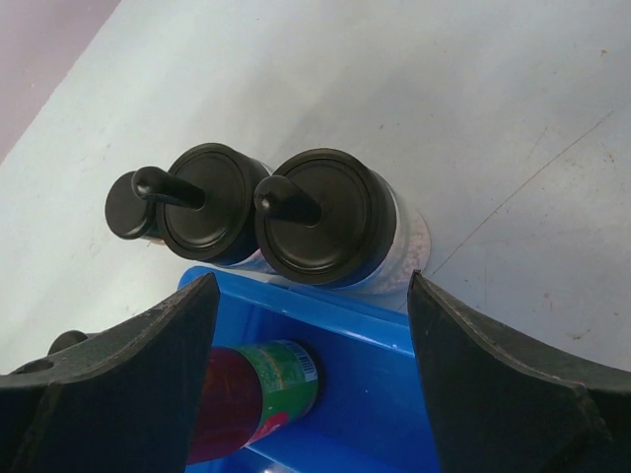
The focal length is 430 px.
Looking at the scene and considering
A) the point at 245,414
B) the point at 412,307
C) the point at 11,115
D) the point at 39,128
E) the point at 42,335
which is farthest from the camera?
the point at 11,115

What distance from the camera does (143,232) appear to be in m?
0.243

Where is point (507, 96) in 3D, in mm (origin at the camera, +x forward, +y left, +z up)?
(266, -121, 88)

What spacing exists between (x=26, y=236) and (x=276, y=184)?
0.427m

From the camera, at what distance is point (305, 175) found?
19.2cm

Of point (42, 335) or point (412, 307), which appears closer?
point (412, 307)

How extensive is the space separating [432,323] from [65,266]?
41.5 cm

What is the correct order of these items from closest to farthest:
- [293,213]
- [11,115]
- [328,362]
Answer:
[293,213]
[328,362]
[11,115]

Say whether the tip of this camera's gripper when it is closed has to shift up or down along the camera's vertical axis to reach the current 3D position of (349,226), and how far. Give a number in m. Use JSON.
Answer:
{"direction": "up", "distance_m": 0.021}

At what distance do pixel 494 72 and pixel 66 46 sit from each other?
1.608 feet

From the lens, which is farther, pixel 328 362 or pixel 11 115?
pixel 11 115

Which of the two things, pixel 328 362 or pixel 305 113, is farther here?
pixel 305 113

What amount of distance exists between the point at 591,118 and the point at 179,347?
0.256 meters

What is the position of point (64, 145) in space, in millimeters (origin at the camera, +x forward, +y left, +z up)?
(454, 270, 98)

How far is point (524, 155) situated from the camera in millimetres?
256

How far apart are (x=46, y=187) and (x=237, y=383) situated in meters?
0.379

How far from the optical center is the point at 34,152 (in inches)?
18.71

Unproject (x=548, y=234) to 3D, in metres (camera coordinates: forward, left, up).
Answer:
(0.244, -0.135, 0.001)

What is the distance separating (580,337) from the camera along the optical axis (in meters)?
0.230

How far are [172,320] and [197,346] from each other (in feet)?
0.079

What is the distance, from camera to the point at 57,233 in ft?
1.430

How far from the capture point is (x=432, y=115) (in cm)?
28.5

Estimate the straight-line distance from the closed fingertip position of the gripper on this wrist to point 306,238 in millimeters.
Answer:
40

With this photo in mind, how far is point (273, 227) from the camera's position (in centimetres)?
19.5

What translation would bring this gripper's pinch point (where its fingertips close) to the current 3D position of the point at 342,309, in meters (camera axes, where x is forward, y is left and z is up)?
(0.053, -0.014, -0.018)

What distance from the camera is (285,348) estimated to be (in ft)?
0.854

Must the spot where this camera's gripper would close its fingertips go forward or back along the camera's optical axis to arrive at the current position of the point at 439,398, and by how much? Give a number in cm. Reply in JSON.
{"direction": "back", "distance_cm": 3.7}
